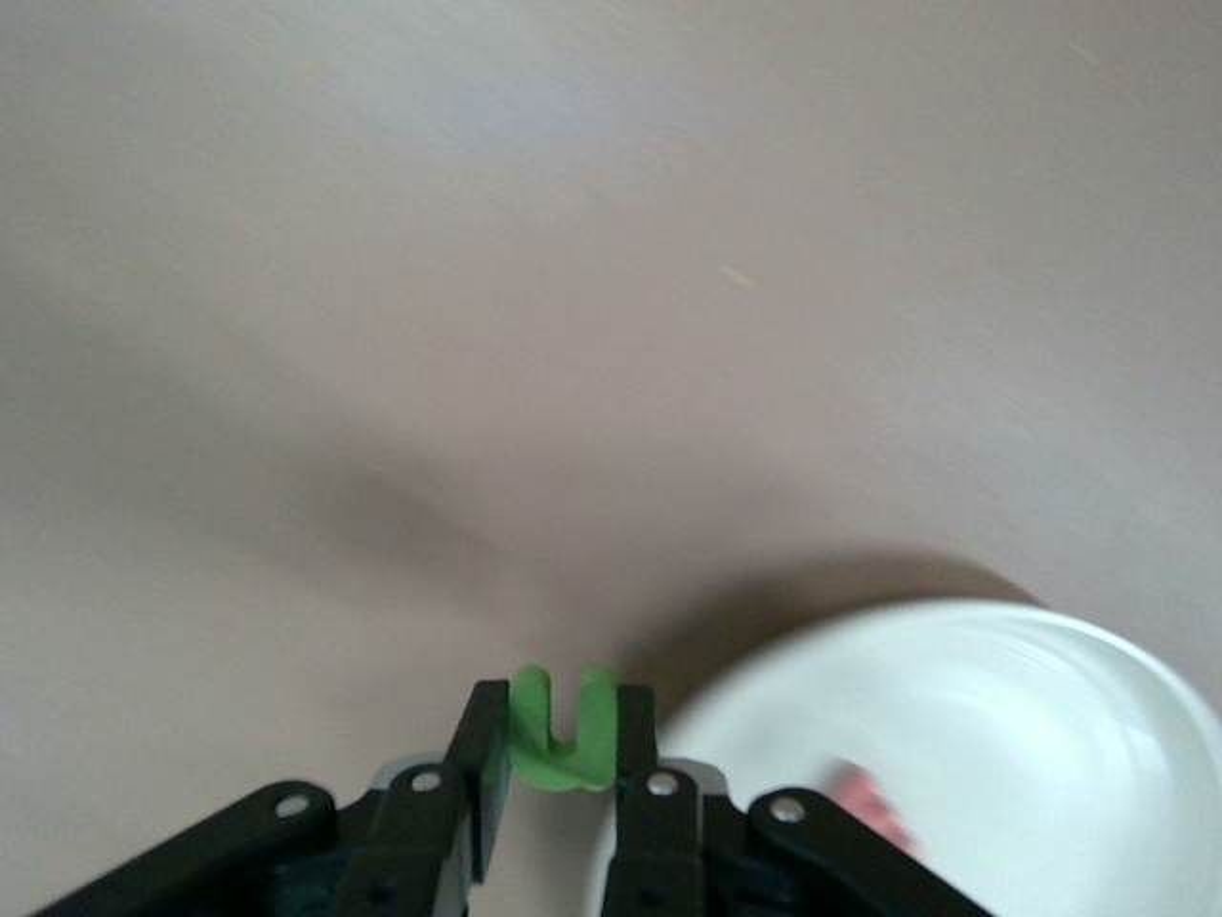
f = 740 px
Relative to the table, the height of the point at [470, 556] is 0 cm.
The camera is 20 cm above the table.
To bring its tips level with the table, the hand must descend 6 cm.
